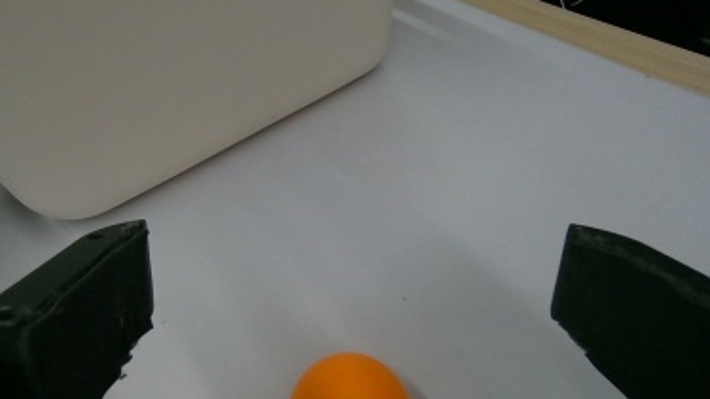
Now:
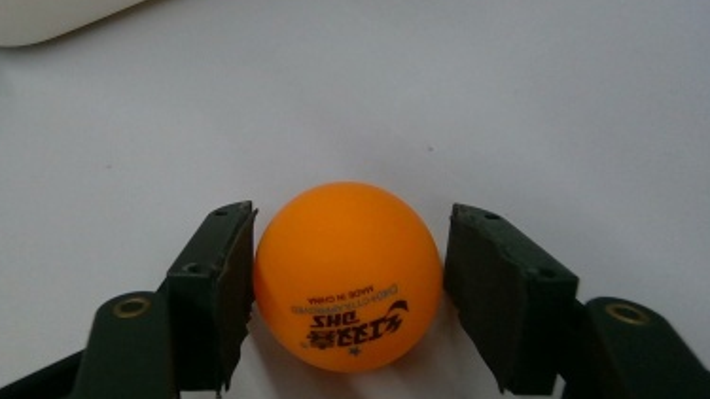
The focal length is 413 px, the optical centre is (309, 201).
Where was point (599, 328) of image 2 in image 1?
on the gripper
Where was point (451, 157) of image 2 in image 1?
[420, 305]
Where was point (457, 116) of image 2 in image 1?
[422, 268]
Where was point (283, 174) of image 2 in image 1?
[296, 324]
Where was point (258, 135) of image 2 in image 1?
[275, 290]
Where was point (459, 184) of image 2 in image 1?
[426, 327]
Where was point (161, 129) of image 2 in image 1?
[201, 287]
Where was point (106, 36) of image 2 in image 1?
[149, 203]
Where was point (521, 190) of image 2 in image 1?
[472, 330]
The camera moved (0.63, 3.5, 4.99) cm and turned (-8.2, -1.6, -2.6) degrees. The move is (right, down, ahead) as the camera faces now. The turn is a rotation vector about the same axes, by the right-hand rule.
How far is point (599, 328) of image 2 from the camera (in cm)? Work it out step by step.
Same point in image 1: it moves with the camera, so can't triangulate
Depth by eye ≈ 5.8 cm
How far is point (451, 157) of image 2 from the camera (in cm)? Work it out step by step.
Same point in image 1: (420, 305)
Lens distortion: small
Without the rotation = (420, 305) rotated by (8.2, 1.6, 2.6) degrees = (426, 250)
Parallax in y = 250 - 157 = 93 px
Pixels from centre = 250 - 201 = 49 px
Depth = (focal length · move down - pixels from centre · move ahead) / parallax = (413 · 3.5 - 49 · 4.99) / 93 = (1445.5 - 244.51) / 93 = 1200.99 / 93 = 12.9 cm
